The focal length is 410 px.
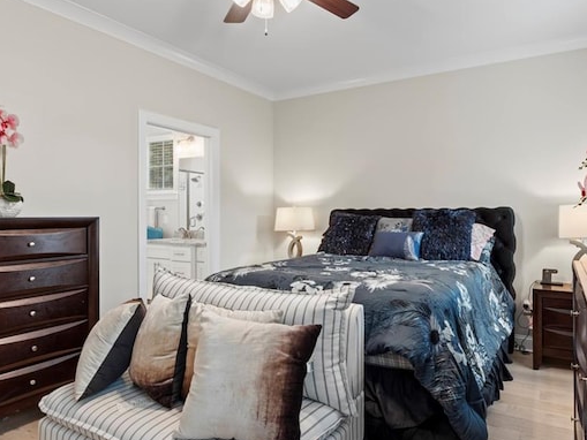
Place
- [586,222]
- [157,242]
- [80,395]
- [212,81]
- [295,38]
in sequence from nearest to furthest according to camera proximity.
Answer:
1. [80,395]
2. [586,222]
3. [295,38]
4. [212,81]
5. [157,242]

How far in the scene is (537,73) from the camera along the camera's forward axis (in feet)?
11.5

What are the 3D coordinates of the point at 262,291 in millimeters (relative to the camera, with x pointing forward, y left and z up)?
(1782, 132, -311)

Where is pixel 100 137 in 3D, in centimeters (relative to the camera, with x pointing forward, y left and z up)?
(320, 146, 63)

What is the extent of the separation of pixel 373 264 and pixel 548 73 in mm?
2298

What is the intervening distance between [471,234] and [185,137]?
3802 millimetres

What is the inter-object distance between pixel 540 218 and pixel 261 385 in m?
3.13

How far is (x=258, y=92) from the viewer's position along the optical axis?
4.78 meters

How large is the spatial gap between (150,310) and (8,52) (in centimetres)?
207

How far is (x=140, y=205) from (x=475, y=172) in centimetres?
300

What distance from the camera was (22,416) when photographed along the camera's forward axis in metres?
2.57

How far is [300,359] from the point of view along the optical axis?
1.38 m

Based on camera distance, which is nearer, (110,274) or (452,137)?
(110,274)

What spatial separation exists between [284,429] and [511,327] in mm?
2582

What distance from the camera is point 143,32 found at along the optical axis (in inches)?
133

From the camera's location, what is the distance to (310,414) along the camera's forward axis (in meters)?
1.47

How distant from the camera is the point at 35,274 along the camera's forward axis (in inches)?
97.7

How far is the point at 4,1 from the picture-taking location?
8.71ft

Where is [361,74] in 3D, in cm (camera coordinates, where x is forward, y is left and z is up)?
(428, -71, 152)

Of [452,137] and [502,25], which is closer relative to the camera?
[502,25]

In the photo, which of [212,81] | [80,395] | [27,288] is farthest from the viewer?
[212,81]

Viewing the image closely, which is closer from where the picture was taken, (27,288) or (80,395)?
(80,395)

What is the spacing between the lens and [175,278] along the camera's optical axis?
2023 millimetres
